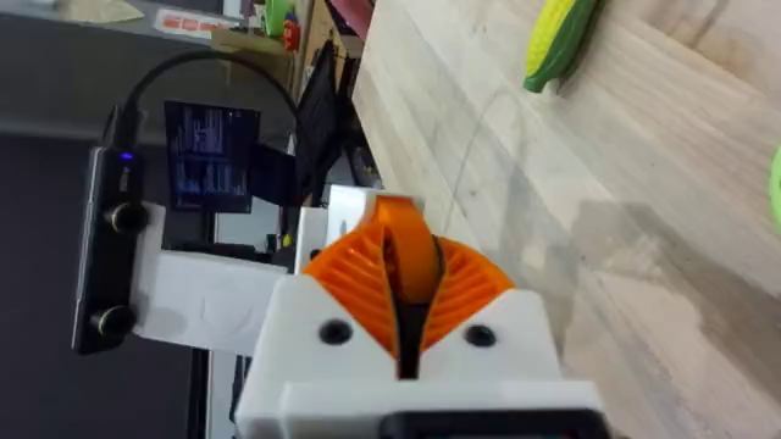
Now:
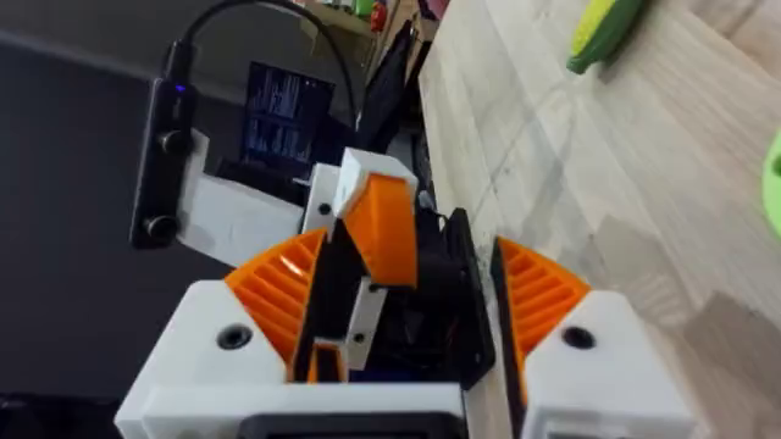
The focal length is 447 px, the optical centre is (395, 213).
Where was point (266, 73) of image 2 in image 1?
[184, 111]
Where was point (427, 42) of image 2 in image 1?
[352, 58]
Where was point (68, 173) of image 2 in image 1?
out of view
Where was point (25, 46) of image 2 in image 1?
out of view
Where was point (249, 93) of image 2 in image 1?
[169, 133]
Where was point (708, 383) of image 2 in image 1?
[750, 407]
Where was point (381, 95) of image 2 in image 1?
[314, 120]
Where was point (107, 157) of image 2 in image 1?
[19, 228]
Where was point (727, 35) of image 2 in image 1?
[691, 46]
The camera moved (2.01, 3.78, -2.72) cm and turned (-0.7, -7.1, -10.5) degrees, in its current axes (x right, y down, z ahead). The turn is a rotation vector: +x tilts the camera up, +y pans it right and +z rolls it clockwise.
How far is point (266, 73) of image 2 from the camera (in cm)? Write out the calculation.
In image 1: (184, 111)
Lens distortion: small
Corrected for the turn = (184, 111) rotated by (0.7, 7.1, 10.5) degrees = (269, 80)
Parallax in y = 80 - 73 = 7 px, too small to triangulate
Estimated depth ≈ 202.4 cm
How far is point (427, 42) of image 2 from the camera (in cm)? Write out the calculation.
In image 1: (352, 58)
Lens distortion: small
Corrected for the turn = (352, 58) rotated by (0.7, 7.1, 10.5) degrees = (437, 52)
Parallax in x = 437 - 427 = 10 px
Pixels from centre = 437 - 395 = 42 px
Depth = (focal length * move right - pixels from centre * move ahead) / parallax = (447 * 2.01 - 42 * (-2.72)) / 10 = (898.47 - (-114.24)) / 10 = 1012.71 / 10 = 101.3 cm
